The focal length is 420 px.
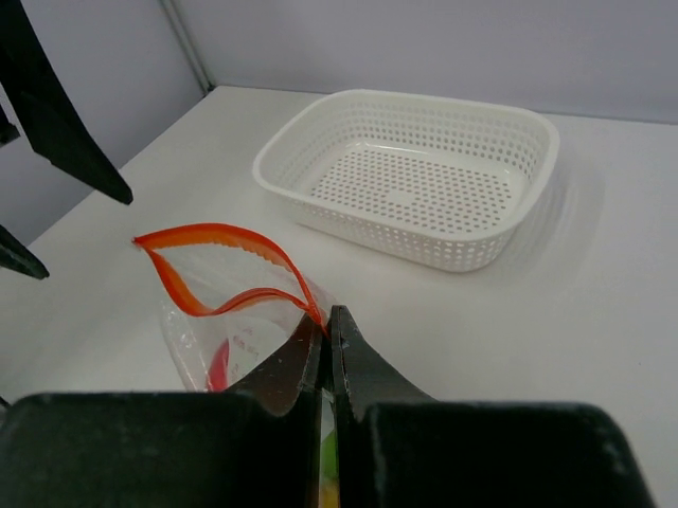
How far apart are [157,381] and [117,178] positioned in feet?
0.960

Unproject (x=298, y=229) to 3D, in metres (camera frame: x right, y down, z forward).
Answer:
(-0.056, -0.040, 0.578)

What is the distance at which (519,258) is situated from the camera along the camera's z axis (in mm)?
470

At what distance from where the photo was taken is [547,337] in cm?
40.3

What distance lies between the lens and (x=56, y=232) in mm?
698

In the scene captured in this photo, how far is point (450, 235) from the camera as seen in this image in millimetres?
401

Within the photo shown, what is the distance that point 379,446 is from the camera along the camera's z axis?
0.034m

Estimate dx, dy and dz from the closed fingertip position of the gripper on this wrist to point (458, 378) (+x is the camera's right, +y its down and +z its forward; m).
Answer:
(0.118, 0.095, 0.245)

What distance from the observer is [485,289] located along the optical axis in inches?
17.79

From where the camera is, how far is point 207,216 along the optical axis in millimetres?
639

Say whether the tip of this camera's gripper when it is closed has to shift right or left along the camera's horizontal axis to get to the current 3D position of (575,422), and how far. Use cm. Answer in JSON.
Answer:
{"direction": "right", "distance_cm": 2.3}

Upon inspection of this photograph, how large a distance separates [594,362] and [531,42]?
466 millimetres

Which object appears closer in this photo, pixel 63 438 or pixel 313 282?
pixel 63 438

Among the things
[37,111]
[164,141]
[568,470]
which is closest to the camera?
[568,470]

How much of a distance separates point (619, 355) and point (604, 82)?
42.0 cm

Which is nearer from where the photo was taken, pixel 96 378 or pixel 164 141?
pixel 96 378

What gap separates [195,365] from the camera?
458 millimetres

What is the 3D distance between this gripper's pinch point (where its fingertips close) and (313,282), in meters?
0.361

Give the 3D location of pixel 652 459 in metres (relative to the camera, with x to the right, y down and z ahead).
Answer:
(0.245, 0.158, 0.321)

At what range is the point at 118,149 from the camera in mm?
863

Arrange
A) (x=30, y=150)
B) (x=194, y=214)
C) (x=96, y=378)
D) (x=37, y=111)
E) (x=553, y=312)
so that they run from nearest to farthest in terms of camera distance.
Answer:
(x=37, y=111)
(x=553, y=312)
(x=96, y=378)
(x=194, y=214)
(x=30, y=150)

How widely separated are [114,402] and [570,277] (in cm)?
48.6

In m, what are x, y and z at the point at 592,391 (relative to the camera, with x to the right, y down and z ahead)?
(0.224, 0.118, 0.362)

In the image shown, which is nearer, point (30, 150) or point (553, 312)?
point (553, 312)

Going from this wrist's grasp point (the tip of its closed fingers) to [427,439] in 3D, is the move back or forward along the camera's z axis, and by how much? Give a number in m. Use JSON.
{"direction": "back", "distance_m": 0.117}

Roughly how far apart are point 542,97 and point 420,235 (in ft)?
1.329

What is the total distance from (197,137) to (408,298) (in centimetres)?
57.2
